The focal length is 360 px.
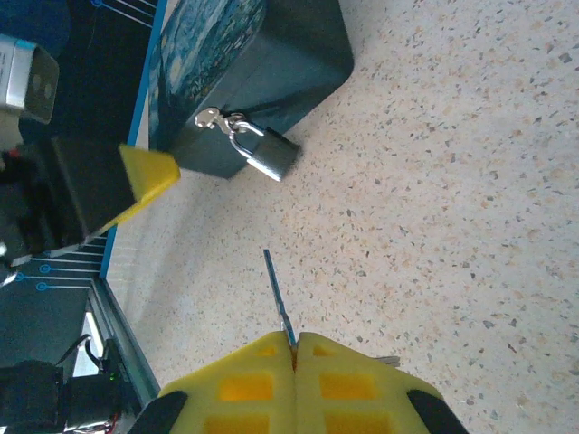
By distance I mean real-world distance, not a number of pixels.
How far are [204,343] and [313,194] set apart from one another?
189 millimetres

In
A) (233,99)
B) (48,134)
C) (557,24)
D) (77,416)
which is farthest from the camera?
(48,134)

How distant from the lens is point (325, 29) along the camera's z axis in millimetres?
220

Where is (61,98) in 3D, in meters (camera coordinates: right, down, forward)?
(-0.415, -0.221, 0.632)

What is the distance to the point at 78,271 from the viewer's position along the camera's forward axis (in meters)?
0.721

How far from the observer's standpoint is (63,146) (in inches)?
7.64

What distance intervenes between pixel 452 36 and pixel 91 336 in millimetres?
751

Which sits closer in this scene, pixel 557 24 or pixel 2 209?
pixel 557 24

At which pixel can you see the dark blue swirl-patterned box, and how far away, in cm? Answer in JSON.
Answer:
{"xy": [271, 54], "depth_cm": 20.1}

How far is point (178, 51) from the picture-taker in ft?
0.913

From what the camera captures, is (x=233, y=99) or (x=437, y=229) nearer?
(x=437, y=229)

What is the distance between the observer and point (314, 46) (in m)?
0.210

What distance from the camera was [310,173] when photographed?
0.829 feet

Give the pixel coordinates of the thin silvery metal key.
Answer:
(277, 298)

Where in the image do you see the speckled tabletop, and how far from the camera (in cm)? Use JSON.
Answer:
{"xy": [452, 181], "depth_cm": 17.1}

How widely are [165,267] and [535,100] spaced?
0.405 metres

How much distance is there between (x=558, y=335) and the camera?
0.430 ft

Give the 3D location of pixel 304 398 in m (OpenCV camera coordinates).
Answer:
(0.002, 0.031, 0.061)

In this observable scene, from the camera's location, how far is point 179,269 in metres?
0.404

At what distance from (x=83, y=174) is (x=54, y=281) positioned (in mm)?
631
